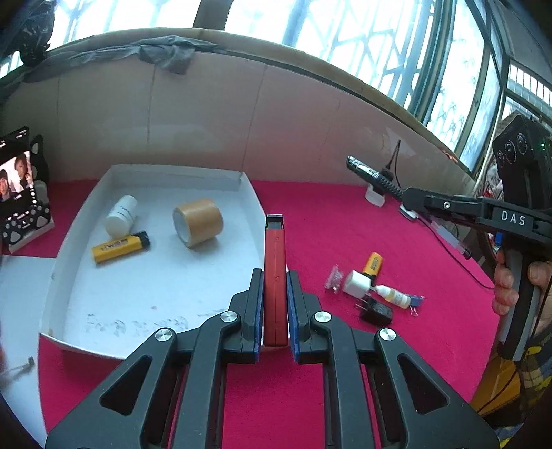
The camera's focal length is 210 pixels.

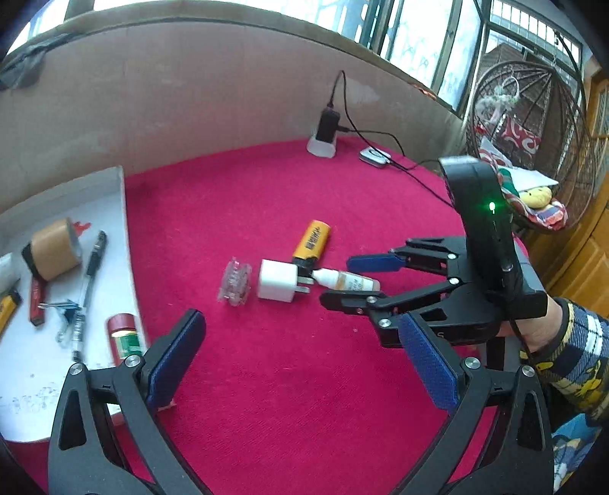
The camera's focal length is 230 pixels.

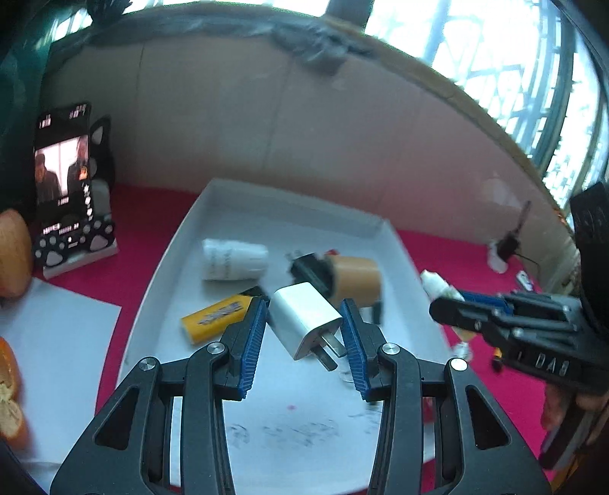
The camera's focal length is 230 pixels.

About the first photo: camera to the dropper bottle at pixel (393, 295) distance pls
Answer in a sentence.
The dropper bottle at pixel (393, 295) appears at a camera distance of 260 millimetres.

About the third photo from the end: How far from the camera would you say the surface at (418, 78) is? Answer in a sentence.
The z-distance from the camera to the surface at (418, 78) is 605 millimetres.

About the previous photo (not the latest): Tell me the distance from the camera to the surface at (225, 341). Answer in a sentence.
The camera sees the surface at (225, 341) at a depth of 159 millimetres.

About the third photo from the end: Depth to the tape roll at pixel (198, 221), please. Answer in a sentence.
Relative to the camera, the tape roll at pixel (198, 221) sits at a depth of 242 millimetres.

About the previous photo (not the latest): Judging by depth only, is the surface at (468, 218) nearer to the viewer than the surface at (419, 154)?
yes

